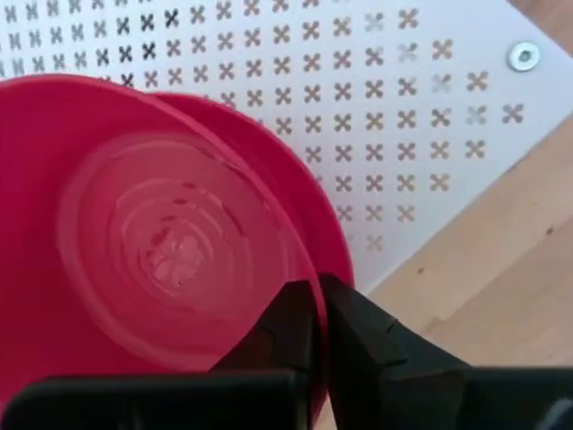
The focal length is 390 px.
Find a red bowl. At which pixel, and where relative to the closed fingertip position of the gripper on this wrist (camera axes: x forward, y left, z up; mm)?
[128,227], offset (21, 61, 16)

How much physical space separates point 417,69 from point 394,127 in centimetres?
2.1

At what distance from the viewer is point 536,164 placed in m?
0.254

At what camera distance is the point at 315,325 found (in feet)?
0.274

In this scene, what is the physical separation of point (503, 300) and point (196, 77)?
24.9cm

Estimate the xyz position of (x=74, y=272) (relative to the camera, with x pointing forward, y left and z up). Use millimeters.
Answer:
(136, 77, -21)

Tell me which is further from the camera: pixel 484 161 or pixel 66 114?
pixel 484 161

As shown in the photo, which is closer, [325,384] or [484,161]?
[325,384]

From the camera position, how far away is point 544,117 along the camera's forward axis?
0.131m

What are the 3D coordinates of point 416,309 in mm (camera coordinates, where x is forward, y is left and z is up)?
(286, -95, -70)

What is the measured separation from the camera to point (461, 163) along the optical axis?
0.138 m

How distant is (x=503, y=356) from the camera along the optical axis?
278 millimetres

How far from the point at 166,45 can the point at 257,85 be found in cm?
4.2

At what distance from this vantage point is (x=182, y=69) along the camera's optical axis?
155 millimetres

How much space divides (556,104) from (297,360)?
0.412ft

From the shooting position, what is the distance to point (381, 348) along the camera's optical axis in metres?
0.064

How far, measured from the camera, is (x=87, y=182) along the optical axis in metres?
0.127
